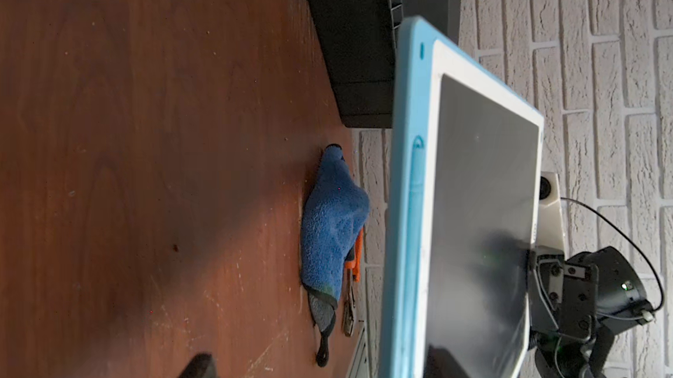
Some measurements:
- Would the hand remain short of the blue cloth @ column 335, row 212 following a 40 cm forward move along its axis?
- No
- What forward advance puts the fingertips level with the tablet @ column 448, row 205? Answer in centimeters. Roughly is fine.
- About 5 cm
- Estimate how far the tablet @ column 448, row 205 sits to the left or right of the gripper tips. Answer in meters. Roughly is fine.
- Right 0.04 m
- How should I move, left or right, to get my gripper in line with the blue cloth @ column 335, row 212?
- Right
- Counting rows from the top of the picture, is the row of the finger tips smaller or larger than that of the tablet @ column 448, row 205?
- Larger
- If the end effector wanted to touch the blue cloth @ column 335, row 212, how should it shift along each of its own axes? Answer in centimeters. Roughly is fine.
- Right 1 cm, then down 17 cm, then forward 29 cm
